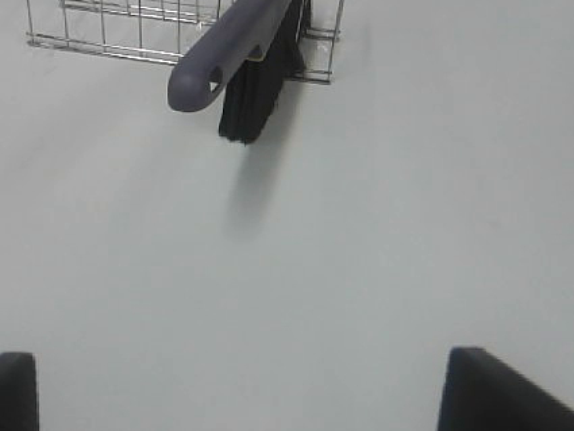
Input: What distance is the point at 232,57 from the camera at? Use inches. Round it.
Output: roughly 17 inches
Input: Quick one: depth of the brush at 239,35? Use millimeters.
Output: roughly 451 millimeters
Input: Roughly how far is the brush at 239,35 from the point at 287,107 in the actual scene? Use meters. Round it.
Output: roughly 0.17 meters
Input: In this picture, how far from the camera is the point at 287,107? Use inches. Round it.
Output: roughly 24 inches
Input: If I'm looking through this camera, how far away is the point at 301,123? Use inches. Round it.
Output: roughly 24 inches
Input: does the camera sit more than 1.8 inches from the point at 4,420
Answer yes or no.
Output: yes
